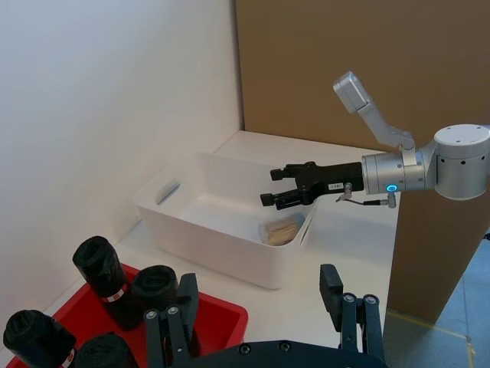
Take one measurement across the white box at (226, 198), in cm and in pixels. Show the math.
Real size ≈ 21.7 cm
Edges: (203, 265), (240, 160)
Size in pixels = √((240 − 203)² + (265 − 160)²) = 111 px
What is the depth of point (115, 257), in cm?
37.8
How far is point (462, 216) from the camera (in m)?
0.82
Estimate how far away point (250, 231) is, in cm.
60.3
